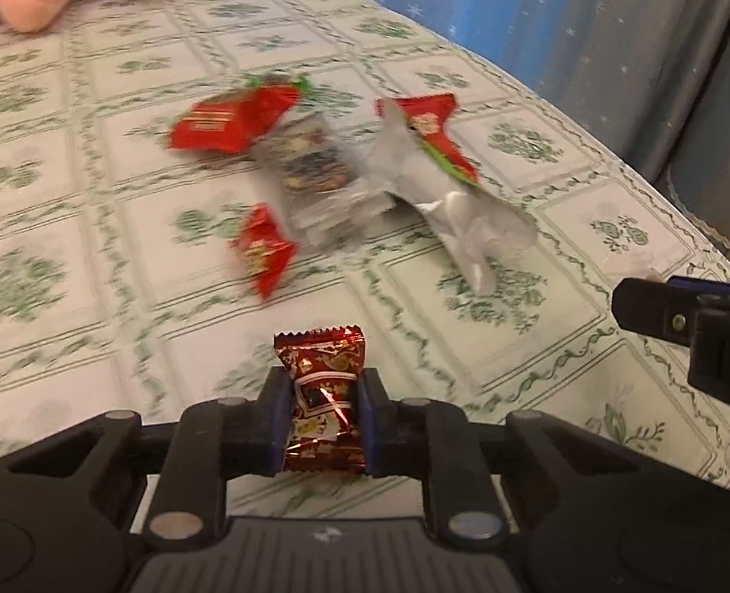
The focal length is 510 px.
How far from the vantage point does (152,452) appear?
0.089 m

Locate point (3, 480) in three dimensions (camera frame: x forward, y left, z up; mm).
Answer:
(60, 54, -30)

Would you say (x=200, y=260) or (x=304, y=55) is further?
(x=304, y=55)

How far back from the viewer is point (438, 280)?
8.93 inches

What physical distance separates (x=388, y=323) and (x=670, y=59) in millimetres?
1096

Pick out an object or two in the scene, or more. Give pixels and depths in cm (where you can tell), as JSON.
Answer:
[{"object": "tablecloth", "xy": [18, 206], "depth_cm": 21.8}, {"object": "small red packet", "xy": [263, 250], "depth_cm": 19.9}, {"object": "transparent pack", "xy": [316, 172]}, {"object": "large red packet", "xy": [234, 120], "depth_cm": 24.1}, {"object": "dark red foil candy", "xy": [321, 401], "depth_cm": 14.7}]

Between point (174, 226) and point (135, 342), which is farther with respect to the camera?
point (174, 226)

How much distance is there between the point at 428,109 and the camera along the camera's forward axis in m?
0.263

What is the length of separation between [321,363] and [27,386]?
0.380 feet

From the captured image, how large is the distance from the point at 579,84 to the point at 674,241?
0.869 metres

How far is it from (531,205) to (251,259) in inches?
6.23

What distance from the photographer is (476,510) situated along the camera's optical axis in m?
0.067

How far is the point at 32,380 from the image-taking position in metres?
0.165

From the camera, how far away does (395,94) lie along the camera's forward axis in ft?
1.089

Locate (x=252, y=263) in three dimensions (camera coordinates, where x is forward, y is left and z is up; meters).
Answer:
(0.201, 0.045, 0.013)

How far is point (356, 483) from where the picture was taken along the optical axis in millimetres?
163

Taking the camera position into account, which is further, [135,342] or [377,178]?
[377,178]

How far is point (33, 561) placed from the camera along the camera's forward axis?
0.155ft
